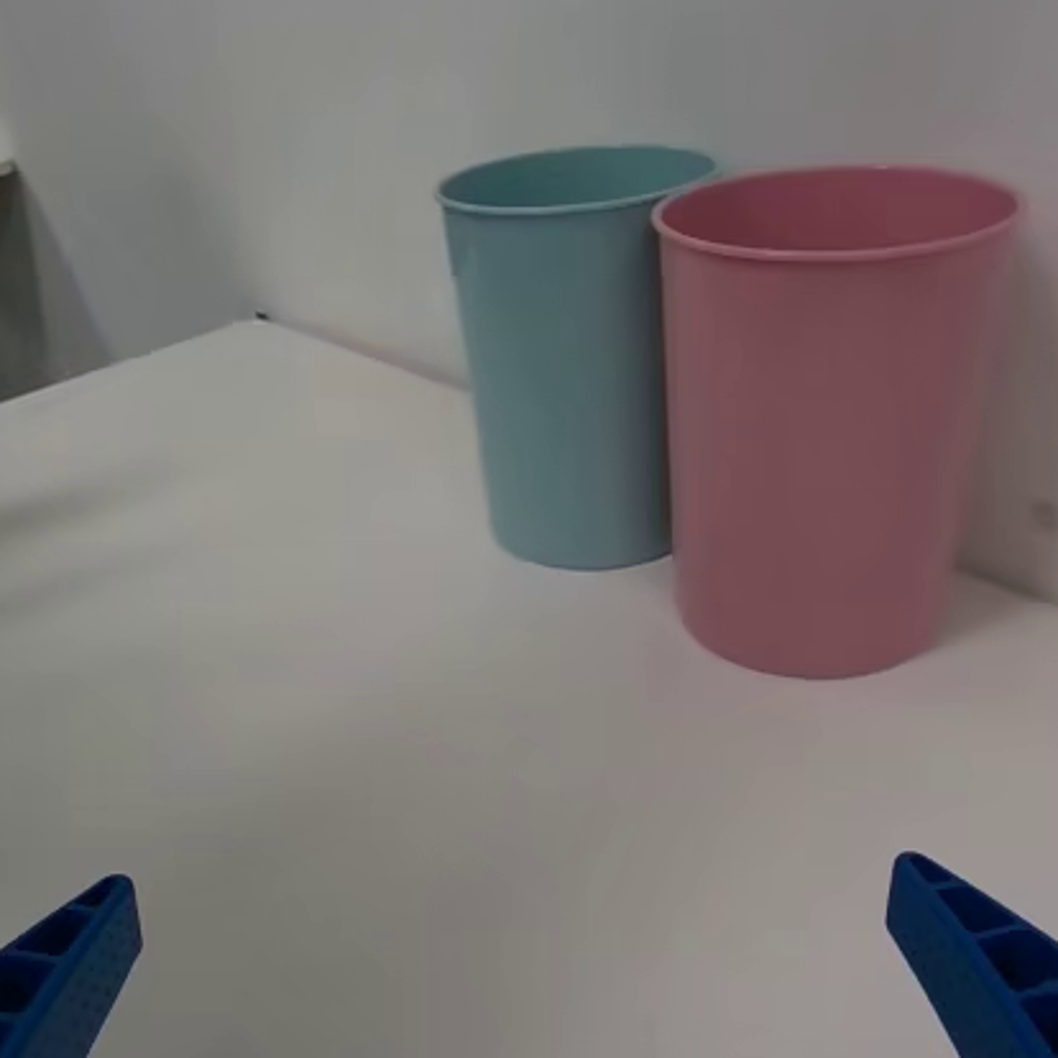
**the spot where the pink bin at [826, 379] is: what camera-relative move (left/right, up/down, forward/back) gets the light blue bin at [558, 282] there? Report lengths in centimeters. Roughly is fine.**
right by 11, then down by 7, then back by 9

**is a 30 cm opening between the fingers too small for the pink bin at [826, 379]? Answer yes or no.**
no

